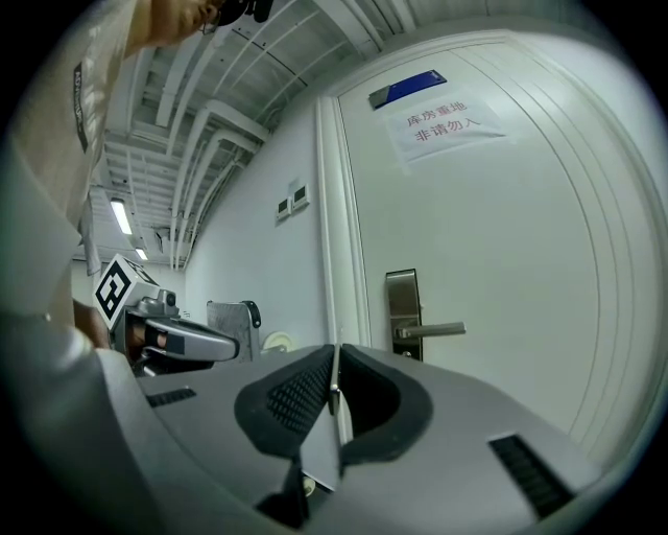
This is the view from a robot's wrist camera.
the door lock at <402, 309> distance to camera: 33 centimetres
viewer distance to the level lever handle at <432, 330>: 25 centimetres
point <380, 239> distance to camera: 39 centimetres
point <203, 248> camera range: 197 centimetres
